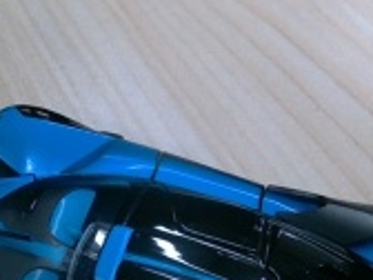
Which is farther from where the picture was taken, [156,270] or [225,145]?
[225,145]

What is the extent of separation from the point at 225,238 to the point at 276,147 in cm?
6.5

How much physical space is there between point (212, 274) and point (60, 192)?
30mm

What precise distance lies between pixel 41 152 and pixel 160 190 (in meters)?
0.02

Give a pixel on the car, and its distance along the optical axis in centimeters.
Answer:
(149,276), 7.7 centimeters

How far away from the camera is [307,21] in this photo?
0.17 m

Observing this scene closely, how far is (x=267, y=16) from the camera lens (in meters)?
0.17

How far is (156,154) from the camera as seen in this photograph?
0.303 ft

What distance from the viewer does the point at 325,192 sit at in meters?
0.14

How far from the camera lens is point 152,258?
7.9 cm

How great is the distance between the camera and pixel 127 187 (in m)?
0.09

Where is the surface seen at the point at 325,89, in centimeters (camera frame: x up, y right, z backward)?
(1.6, 4.3, -15.8)

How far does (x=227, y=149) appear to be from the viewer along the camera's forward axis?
0.14 m

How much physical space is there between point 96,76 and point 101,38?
0.67 inches

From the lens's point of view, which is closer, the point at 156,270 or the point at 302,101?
the point at 156,270

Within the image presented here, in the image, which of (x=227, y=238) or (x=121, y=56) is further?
(x=121, y=56)

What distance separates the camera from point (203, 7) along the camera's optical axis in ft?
0.57

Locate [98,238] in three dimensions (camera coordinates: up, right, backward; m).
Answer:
(-0.017, -0.015, -0.080)
